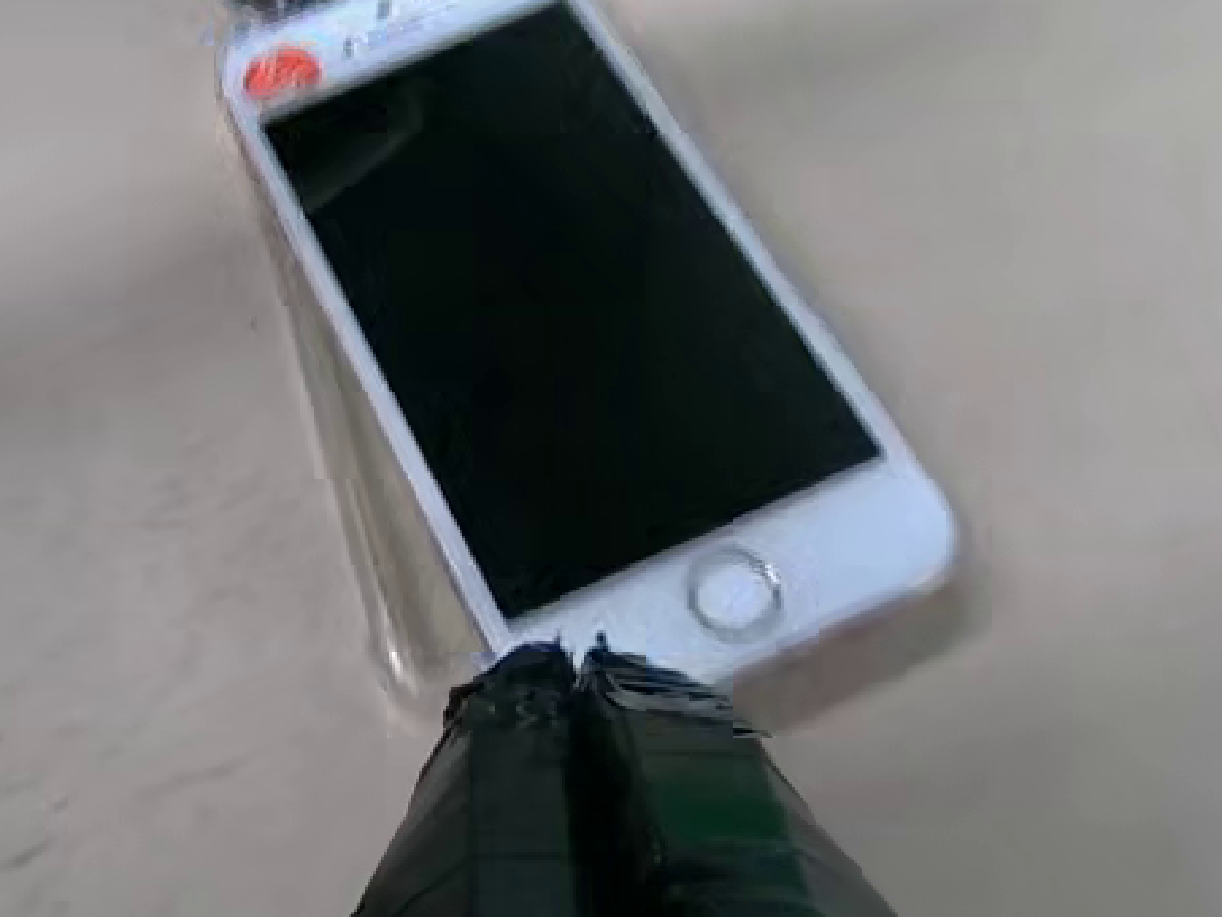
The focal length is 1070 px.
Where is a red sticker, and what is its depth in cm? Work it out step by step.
Location: (290, 68)
Edge pixels: (245, 81), (318, 60)
Apparent span = √((318 − 245)² + (81 − 60)²) = 76 px
True span ≈ 1.2 cm
Depth = focal length × true span / apparent span = 1070 × 1.2 / 76 = 16.9 cm
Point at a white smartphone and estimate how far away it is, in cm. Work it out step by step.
Location: (650, 458)
Edge pixels: (373, 418), (753, 228)
Apparent span = √((753 − 373)² + (418 − 228)²) = 425 px
True span ≈ 6.0 cm
Depth = focal length × true span / apparent span = 1070 × 6.0 / 425 = 15.1 cm
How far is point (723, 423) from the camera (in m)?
0.14
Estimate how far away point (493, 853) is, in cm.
6.5
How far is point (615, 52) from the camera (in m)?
0.16
